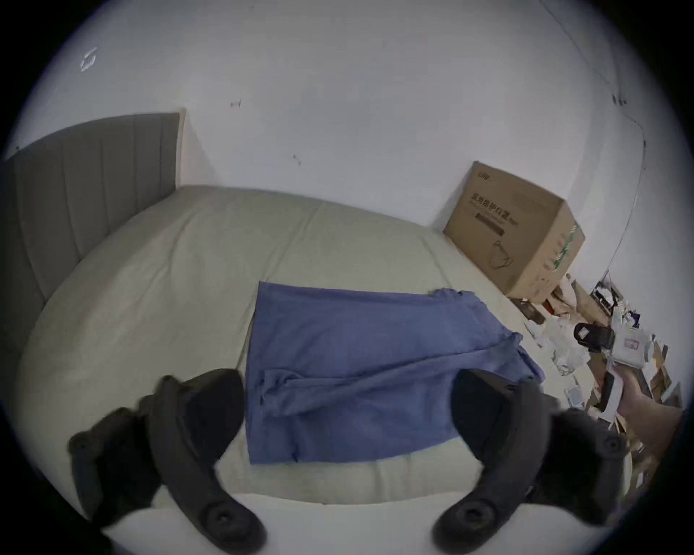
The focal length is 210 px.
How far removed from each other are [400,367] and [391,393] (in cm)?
5.3

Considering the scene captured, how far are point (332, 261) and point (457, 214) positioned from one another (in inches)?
37.43

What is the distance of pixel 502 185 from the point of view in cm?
75.6

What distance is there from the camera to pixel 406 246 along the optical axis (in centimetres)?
75.8

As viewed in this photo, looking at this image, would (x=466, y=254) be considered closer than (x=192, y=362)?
No

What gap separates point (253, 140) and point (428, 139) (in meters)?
0.83

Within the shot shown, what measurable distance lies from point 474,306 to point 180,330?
69.1cm

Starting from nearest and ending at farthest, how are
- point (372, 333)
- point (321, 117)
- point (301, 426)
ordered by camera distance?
point (301, 426)
point (372, 333)
point (321, 117)

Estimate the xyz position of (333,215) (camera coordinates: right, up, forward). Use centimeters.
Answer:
(-5.7, 25.0, 79.4)

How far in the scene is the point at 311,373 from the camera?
27.0 cm

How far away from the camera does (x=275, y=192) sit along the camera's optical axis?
2.848 ft

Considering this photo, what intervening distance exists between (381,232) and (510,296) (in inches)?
25.56

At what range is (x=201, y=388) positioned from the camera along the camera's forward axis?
5.5 cm

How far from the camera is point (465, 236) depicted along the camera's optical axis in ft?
3.31

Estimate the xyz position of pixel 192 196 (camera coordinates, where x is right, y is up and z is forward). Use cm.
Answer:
(-62.7, 33.4, 63.8)

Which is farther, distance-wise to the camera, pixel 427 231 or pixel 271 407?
pixel 427 231

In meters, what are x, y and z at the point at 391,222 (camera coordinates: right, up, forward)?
(0.215, 0.278, 0.970)

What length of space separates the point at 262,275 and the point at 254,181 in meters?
0.68

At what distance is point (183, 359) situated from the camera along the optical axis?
213mm

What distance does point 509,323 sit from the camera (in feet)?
1.79

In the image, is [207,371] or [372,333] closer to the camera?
[207,371]

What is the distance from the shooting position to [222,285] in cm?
34.7

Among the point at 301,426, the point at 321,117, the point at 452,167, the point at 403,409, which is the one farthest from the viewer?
the point at 452,167
